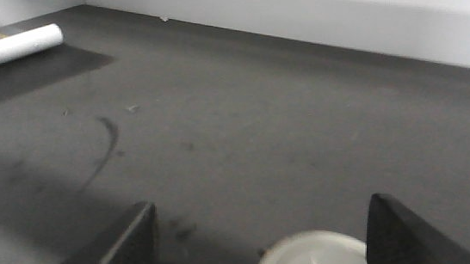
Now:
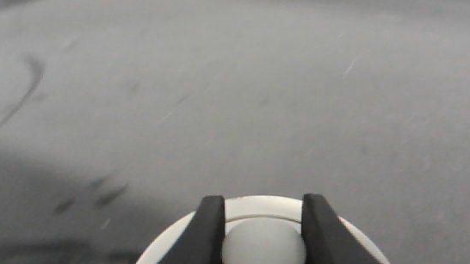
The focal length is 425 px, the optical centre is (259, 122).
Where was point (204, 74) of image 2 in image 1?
[243, 137]
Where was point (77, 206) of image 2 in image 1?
[162, 240]
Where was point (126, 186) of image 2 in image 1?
[196, 225]
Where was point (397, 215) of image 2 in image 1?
hidden
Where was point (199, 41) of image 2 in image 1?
[236, 108]
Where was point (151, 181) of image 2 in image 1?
[213, 222]
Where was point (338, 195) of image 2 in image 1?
[351, 237]
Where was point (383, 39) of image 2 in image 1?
[384, 110]
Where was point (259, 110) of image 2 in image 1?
[288, 169]
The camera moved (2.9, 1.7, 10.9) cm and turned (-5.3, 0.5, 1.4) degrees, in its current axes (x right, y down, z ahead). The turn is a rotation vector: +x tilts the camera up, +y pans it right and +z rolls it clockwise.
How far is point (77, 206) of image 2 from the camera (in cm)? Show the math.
In image 1: (162, 240)
Lens distortion: small
Without the rotation = (162, 240) rotated by (5.3, -0.5, -1.4) degrees = (163, 201)
Shift in x = 163 - 77 = 86 px
Pixels from centre = 163 - 259 = -96 px
Depth = (focal length * move right - pixels from centre * move ahead) / shift = (425 * 2.9 - (-96) * 10.9) / 86 = (1232.5 - (-1046.4)) / 86 = 2278.9 / 86 = 26.5 cm
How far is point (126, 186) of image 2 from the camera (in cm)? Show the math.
In image 1: (196, 225)
Lens distortion: small
Without the rotation = (196, 225) rotated by (5.3, -0.5, -1.4) degrees = (195, 186)
Shift in x = 195 - 126 = 69 px
Pixels from centre = 195 - 259 = -64 px
Depth = (focal length * move right - pixels from centre * move ahead) / shift = (425 * 2.9 - (-64) * 10.9) / 69 = (1232.5 - (-697.6)) / 69 = 1930.1 / 69 = 28.0 cm
